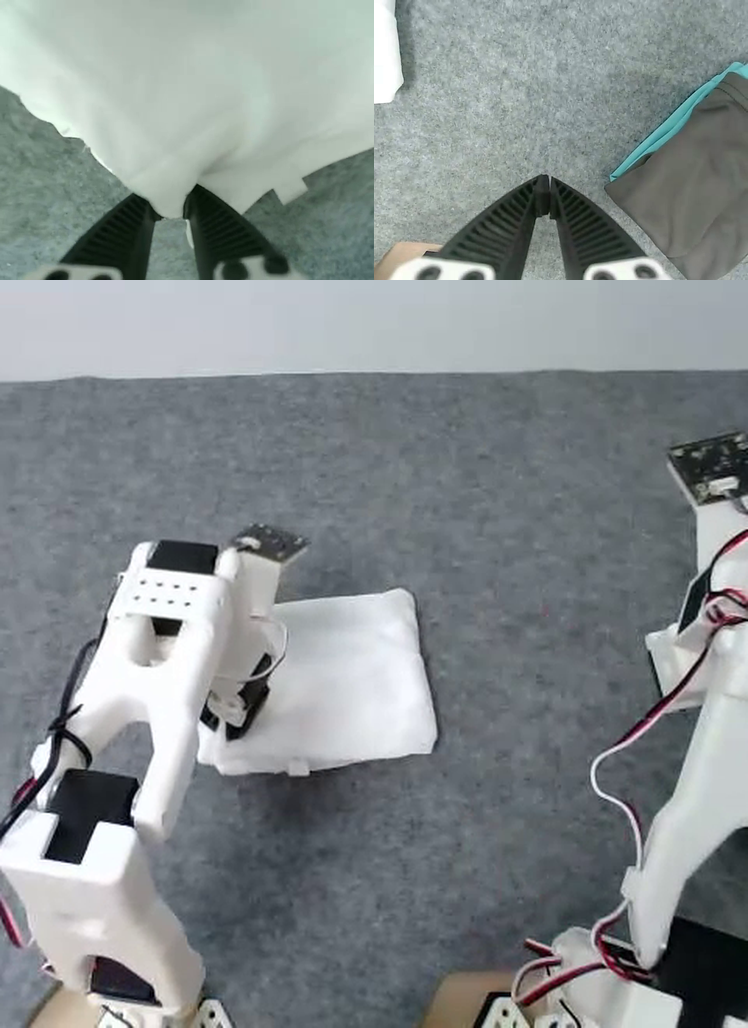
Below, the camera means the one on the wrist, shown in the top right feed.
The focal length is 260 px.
- pixel <598, 148>–the grey shirt @ <689, 191> distance: 92 mm
- the grey shirt @ <689, 191> observed depth: 240 mm
- camera distance difference pixel <473, 137> vs pixel <589, 259>: 166 mm
